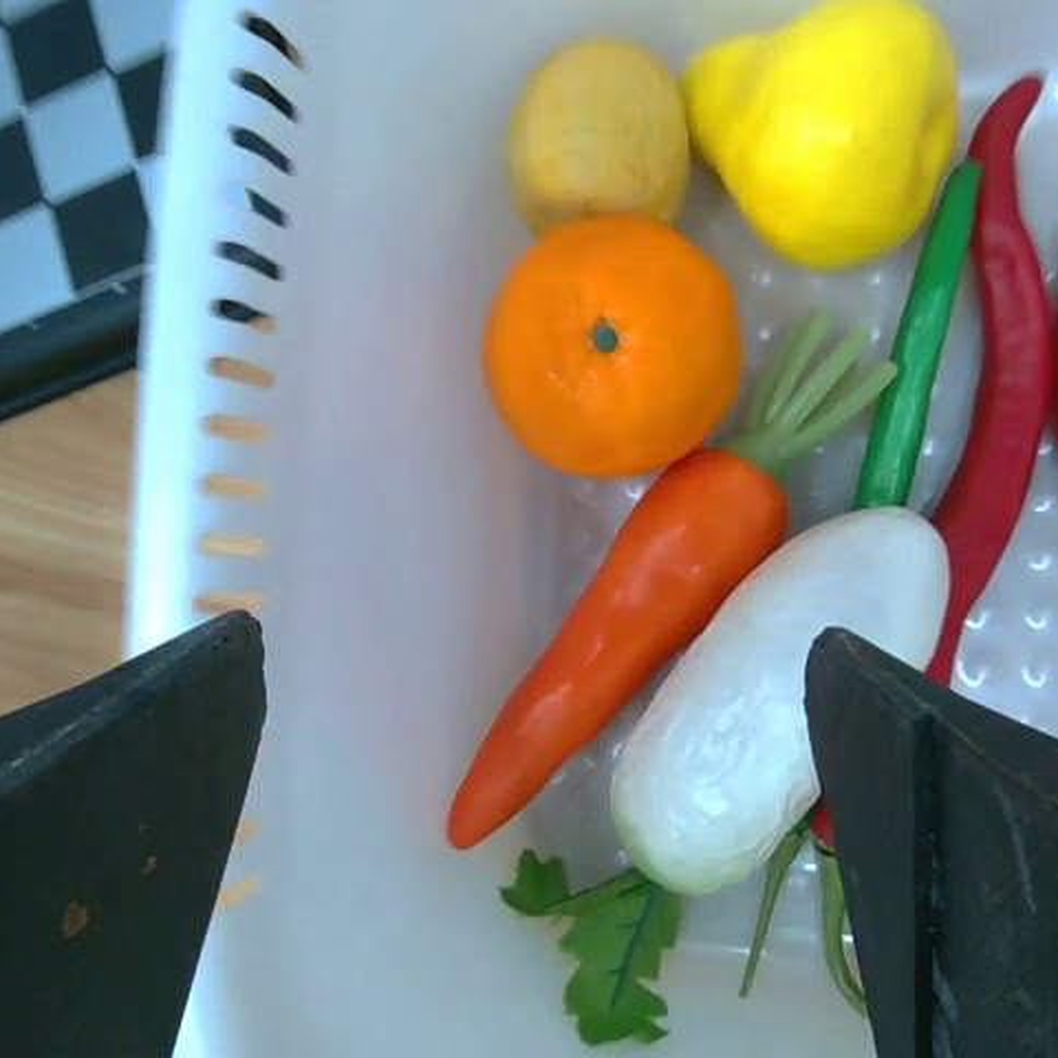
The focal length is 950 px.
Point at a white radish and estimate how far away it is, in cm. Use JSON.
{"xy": [713, 776], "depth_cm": 24.9}
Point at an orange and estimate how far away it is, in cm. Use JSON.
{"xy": [616, 325], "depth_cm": 25.0}
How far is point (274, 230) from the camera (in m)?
0.199
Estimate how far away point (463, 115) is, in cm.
26.4
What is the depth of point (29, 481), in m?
0.363
